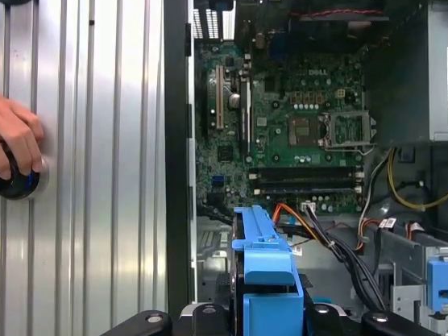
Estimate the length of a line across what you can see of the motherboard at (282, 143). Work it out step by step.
Actual size ~ 20.4 cm
Opposite edges: (280, 201), (285, 57)
Apparent size = sqrt((285 - 280)**2 + (201 - 57)**2) = 144 px
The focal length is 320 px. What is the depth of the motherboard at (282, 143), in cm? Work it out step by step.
Depth = focal length * actual size / apparent size = 320 * 20.4 / 144 = 45.3 cm
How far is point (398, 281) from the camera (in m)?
0.362
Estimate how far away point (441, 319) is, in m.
0.308
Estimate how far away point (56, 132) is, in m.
0.461
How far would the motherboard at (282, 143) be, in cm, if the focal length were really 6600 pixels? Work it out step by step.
Depth = focal length * actual size / apparent size = 6600 * 20.4 / 144 = 935.0 cm
